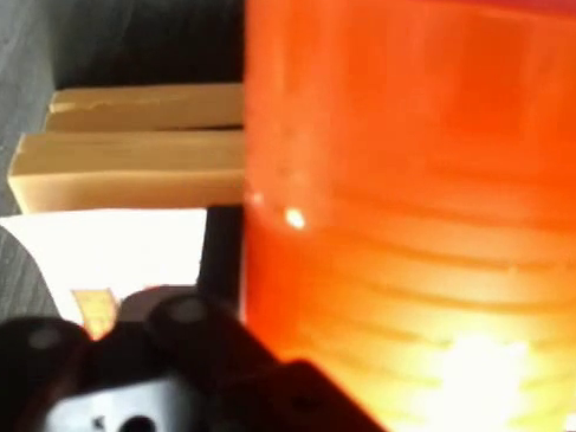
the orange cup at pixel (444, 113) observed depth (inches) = 4.7
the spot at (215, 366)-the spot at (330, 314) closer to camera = spot at (215, 366)
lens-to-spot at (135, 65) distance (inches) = 9.4
